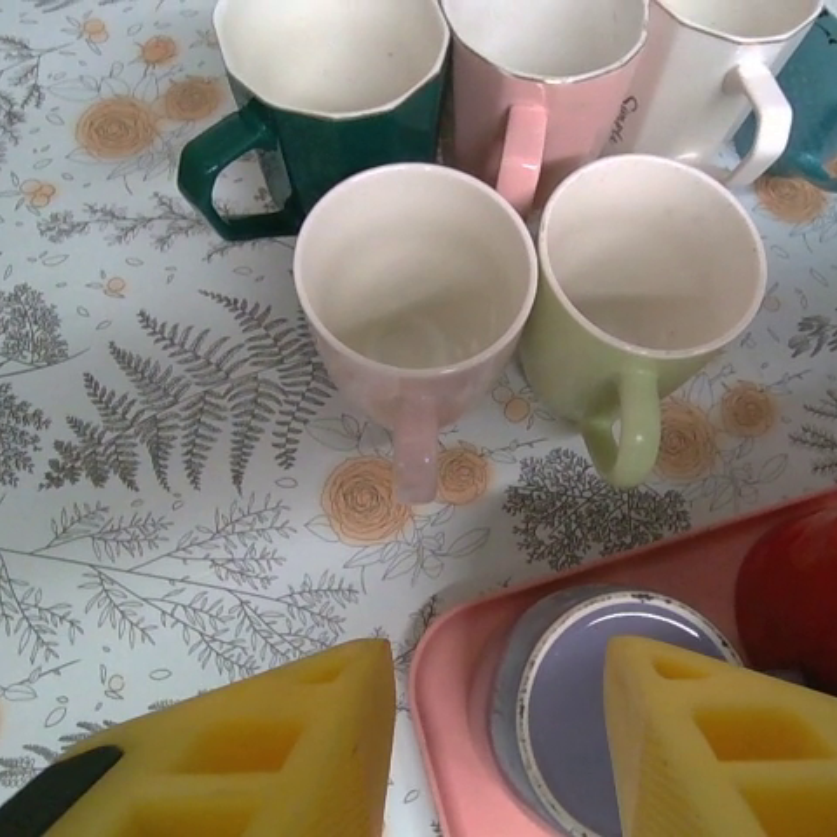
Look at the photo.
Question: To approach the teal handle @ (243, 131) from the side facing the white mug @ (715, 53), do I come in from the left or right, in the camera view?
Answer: Right.

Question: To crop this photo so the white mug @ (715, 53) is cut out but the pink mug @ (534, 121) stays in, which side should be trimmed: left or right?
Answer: Right.

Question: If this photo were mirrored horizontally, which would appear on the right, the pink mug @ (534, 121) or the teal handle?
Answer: The teal handle.

